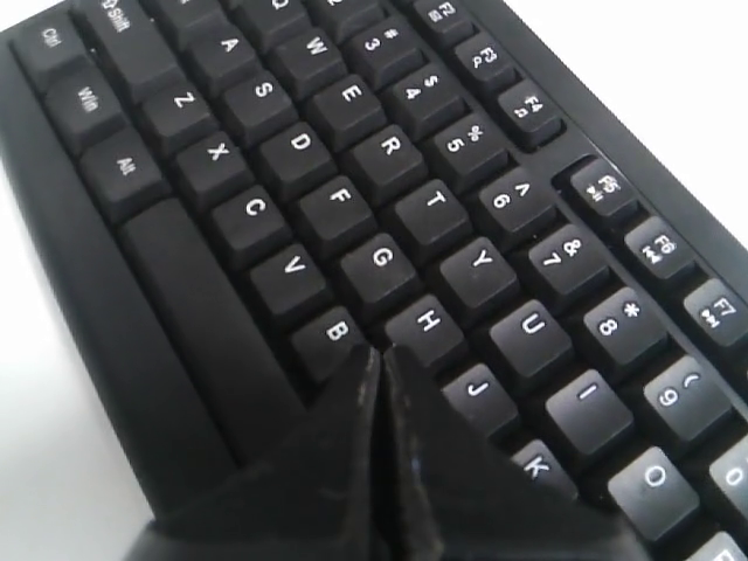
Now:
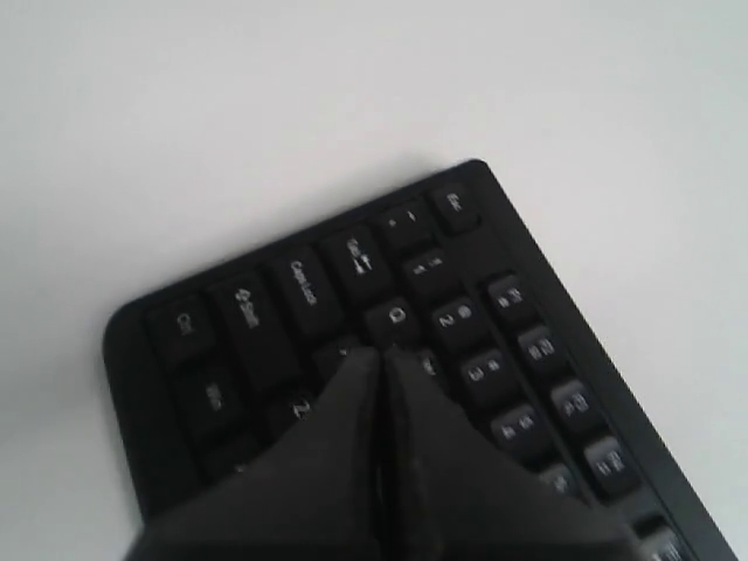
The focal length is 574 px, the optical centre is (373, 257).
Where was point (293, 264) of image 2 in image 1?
out of view
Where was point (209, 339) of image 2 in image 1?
[77, 46]
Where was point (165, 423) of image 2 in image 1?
[38, 133]
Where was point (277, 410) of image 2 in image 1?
[155, 101]
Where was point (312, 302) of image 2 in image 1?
[186, 0]
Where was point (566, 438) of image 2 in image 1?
[471, 91]
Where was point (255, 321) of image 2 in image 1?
[124, 25]
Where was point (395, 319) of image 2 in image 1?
[278, 5]
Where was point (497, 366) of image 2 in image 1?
[392, 34]
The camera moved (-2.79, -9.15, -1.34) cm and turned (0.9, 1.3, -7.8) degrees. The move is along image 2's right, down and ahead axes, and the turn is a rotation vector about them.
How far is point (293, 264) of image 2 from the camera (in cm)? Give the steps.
Match in image 1: out of view, so can't triangulate
Estimated depth ≈ 18.3 cm
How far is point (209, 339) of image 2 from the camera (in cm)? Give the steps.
Match in image 1: (77, 46)
Lens distortion: small
Corrected for the turn = (77, 46) rotated by (-0.9, -1.3, 7.8) degrees = (93, 15)
Shift in y = 15 - 339 = -324 px
Pixels from centre = 15 - 257 = -242 px
Depth = (focal length × move down - pixels from centre × move ahead) / shift = (574 × (-9.15) - (-242) × (-1.34)) / (-324) = (-5252.1 - 324.28) / (-324) = -5576.38 / (-324) = 17.2 cm
